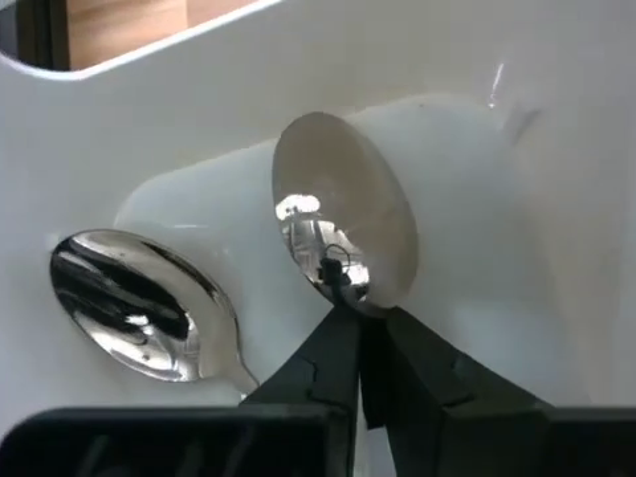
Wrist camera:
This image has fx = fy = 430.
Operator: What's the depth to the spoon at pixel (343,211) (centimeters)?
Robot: 9.3 centimeters.
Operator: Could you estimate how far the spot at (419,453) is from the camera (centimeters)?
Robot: 6.7 centimeters.
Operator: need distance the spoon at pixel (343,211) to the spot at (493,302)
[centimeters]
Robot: 4.7 centimeters.
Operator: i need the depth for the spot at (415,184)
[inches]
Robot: 4.5 inches.
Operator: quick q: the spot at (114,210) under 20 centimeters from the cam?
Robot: Yes.
